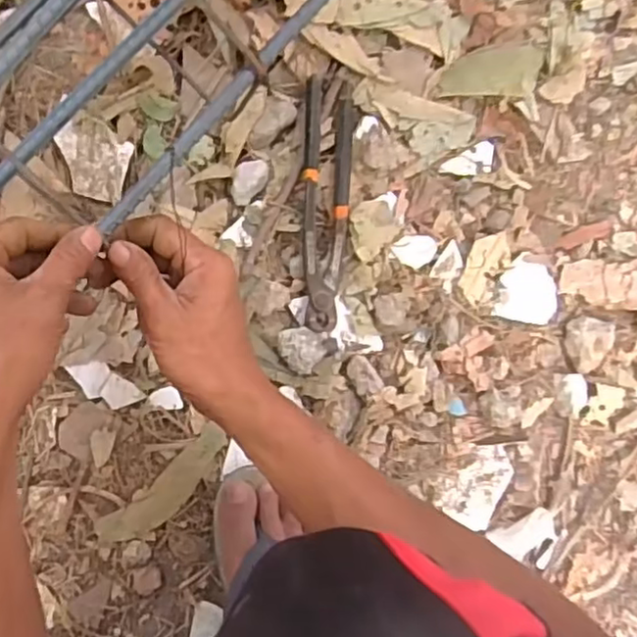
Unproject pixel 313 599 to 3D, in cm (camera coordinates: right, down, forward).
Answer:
(-0.3, 8.4, 19.4)

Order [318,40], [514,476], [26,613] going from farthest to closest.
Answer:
1. [514,476]
2. [318,40]
3. [26,613]

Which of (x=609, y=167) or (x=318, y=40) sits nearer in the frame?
(x=318, y=40)

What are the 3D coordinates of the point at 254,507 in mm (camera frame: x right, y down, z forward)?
(-56, 157, 533)

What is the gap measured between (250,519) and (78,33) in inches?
16.97

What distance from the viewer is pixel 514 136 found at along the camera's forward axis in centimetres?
64.1

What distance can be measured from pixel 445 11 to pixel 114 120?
299 mm

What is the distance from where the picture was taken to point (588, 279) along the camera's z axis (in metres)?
0.654

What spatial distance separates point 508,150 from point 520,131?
1.9cm

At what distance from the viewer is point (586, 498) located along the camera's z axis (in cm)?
65.6

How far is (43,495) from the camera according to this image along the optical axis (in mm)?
509

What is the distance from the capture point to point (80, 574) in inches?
20.36

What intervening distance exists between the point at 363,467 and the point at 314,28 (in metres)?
0.381

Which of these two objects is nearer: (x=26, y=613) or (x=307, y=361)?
(x=26, y=613)

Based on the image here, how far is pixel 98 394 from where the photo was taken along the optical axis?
1.715 feet

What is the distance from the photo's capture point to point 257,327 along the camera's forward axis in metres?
0.568

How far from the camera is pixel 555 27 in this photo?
62.6 centimetres

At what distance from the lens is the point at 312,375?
1.891 ft

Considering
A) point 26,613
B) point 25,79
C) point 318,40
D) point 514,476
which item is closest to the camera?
point 26,613

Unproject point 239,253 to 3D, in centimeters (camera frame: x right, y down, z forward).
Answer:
(-7.1, -5.5, 55.8)

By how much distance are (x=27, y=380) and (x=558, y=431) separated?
49.9cm

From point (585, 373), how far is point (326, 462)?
13.87 inches

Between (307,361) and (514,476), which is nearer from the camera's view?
(307,361)
